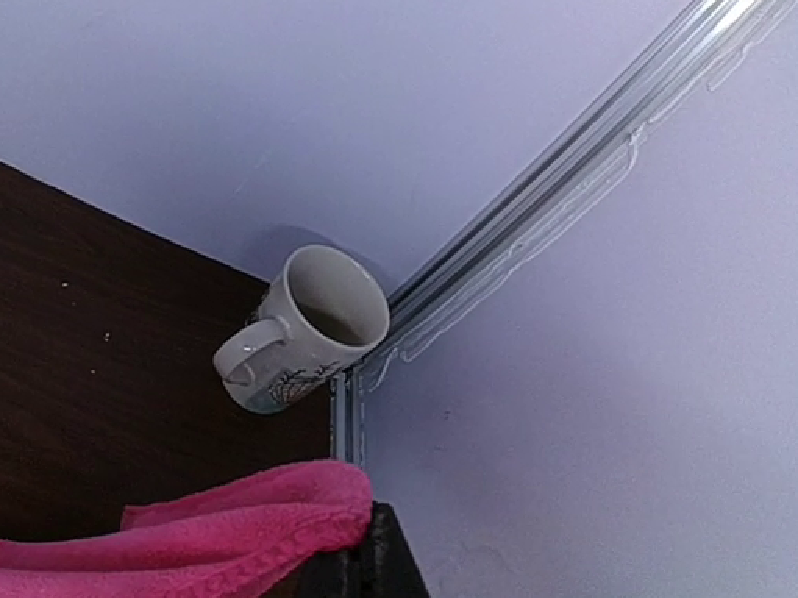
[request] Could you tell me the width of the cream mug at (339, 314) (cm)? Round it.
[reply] Roughly 8 cm.
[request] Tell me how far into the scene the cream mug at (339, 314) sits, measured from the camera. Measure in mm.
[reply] 430 mm from the camera.
